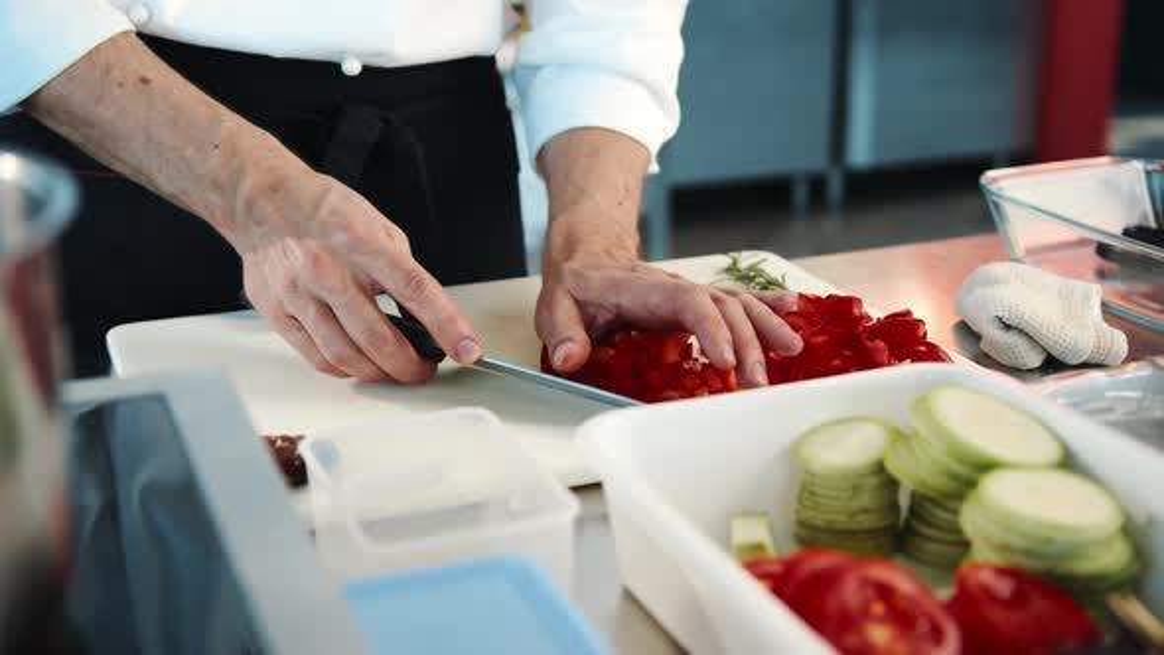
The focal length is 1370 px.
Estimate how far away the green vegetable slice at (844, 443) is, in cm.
64.9
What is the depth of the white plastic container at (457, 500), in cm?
61.9
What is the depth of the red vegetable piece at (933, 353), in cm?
97.2
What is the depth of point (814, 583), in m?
0.536
